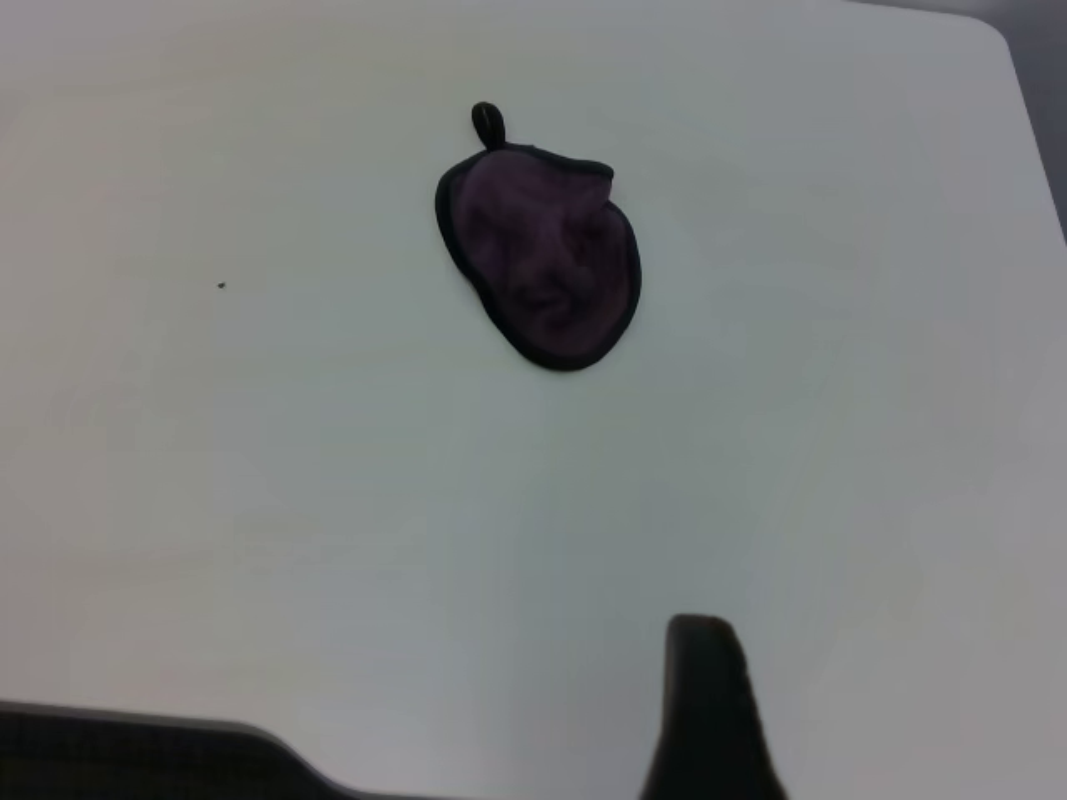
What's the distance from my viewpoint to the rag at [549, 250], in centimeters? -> 58.4 cm
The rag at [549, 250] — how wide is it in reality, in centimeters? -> 14.5 cm
